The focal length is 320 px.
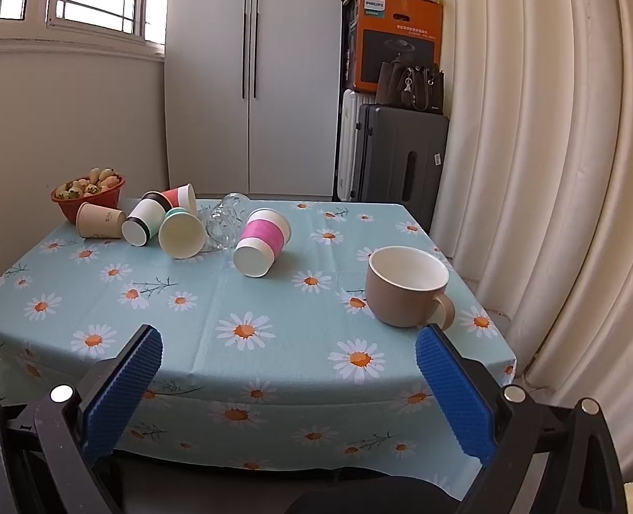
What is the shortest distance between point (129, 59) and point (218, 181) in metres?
0.903

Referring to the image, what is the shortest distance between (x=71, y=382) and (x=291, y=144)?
165.1cm

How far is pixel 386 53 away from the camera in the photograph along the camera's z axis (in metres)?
1.243

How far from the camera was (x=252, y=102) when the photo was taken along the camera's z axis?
1574 millimetres

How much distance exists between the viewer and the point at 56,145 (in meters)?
0.729

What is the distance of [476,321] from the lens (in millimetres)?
381

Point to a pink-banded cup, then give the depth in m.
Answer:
(262, 241), 0.430 m

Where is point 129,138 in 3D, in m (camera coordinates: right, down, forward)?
(-0.882, -0.565, 1.238)

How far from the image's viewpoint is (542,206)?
2.550 ft

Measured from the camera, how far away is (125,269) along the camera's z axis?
429mm

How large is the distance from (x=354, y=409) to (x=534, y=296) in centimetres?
72.0

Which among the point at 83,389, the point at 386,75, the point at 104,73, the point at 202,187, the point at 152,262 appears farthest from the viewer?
the point at 202,187

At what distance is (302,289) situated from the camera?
0.431 m

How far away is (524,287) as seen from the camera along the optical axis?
35.88 inches

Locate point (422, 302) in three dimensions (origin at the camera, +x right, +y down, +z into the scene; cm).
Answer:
(11.7, 5.0, 33.2)

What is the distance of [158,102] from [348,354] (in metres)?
1.790

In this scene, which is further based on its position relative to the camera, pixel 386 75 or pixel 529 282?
pixel 386 75

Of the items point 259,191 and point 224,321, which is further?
point 259,191

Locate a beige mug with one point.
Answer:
[406, 286]
